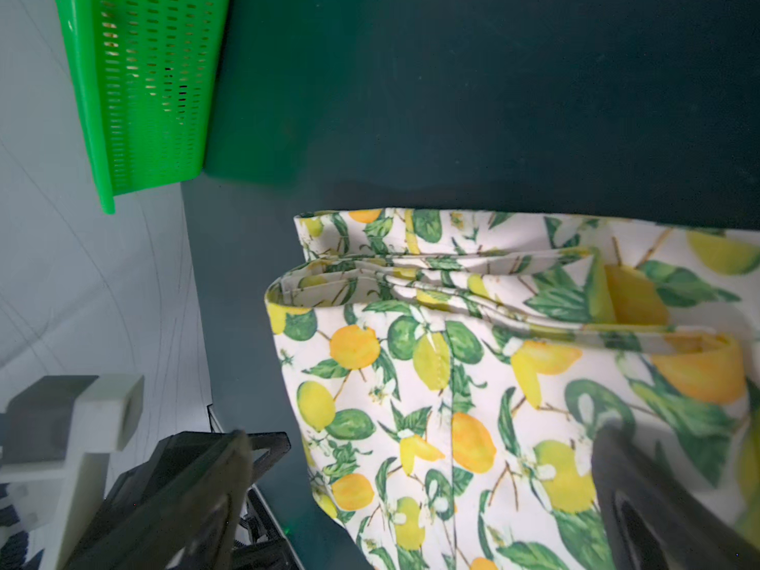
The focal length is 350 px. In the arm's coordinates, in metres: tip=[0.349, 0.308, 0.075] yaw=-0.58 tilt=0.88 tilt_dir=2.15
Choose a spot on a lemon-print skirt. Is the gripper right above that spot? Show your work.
Lemon-print skirt: pixel (475, 335)
Where the gripper would land: (494, 396)
Offset right in the picture: about -0.008 m
Offset up in the picture: about 0.019 m
Picture right, in the arm's axes = (cos(yaw), sin(yaw)) = (cos(-0.58), sin(-0.58)) = (0.836, -0.548)
Picture up, in the arm's axes = (-sin(yaw), cos(yaw)) = (0.548, 0.836)
Move = offset right * picture right + offset up * picture up = -0.008 * (0.836, -0.548) + 0.019 * (0.548, 0.836) = (0.004, 0.020) m
New position = tip + move = (0.349, 0.308) + (0.004, 0.020) = (0.353, 0.328) m
Length of the move = sqrt(0.004^2 + 0.020^2) = 0.02040 m
Lined up (within 0.02 m)? 0.02040 >= 0.02, so no
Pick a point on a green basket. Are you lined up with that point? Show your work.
Green basket: pixel (143, 5)
Where the gripper would land: (494, 396)
Offset right in the picture: about -0.269 m
Offset up in the picture: about 0.191 m
Picture right, in the arm's axes = (cos(yaw), sin(yaw)) = (cos(-0.58), sin(-0.58)) = (0.836, -0.548)
Picture up, in the arm's axes = (-sin(yaw), cos(yaw)) = (0.548, 0.836)
Move = offset right * picture right + offset up * picture up = -0.269 * (0.836, -0.548) + 0.191 * (0.548, 0.836) = (-0.120, 0.307) m
New position = tip + move = (0.349, 0.308) + (-0.120, 0.307) = (0.229, 0.615) m
Length of the move = sqrt((-0.120)^2 + 0.307^2) = 0.330 m
Lined up (within 0.02 m)? 0.330 >= 0.02, so no
